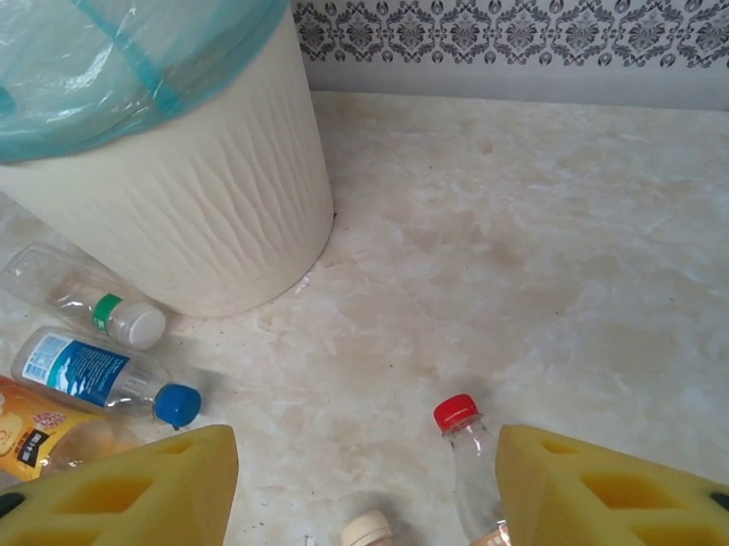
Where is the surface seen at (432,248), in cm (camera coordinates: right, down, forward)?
(6.4, -2.8, 42.9)

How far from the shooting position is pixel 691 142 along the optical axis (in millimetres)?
451

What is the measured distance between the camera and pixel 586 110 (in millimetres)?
495

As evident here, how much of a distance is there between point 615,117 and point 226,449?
1.768ft

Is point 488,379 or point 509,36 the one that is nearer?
point 488,379

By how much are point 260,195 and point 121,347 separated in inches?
7.03

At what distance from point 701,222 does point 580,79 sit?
206 mm

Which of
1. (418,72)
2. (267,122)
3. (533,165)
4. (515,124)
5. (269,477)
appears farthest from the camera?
(418,72)

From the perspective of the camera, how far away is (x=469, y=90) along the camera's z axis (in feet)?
1.765

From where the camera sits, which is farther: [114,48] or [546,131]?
[546,131]

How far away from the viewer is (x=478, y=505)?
1.017ft

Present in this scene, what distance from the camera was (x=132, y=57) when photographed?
19.9 cm

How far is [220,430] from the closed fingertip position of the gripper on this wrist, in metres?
0.030

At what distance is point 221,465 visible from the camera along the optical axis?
85 mm

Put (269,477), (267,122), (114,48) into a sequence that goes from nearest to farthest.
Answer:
(114,48), (267,122), (269,477)

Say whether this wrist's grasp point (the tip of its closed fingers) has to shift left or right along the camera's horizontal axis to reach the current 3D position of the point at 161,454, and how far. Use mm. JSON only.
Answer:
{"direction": "left", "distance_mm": 36}

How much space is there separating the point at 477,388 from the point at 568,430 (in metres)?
0.071

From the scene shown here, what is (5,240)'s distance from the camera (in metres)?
0.520

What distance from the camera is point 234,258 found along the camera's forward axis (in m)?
0.348

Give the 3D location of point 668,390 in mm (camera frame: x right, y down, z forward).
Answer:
(227, 85, 332)

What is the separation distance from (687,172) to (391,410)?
1.208 ft

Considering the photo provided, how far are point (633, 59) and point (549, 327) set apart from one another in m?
0.314

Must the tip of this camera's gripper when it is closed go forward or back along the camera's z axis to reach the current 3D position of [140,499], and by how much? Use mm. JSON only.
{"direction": "back", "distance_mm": 30}

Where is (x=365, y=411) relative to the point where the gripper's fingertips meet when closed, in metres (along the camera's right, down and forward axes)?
(0.000, 0.071, 0.264)

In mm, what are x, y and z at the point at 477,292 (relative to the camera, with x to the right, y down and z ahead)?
(100, 13, 397)

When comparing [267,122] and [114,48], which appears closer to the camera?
[114,48]

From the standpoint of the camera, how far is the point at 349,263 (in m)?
0.434
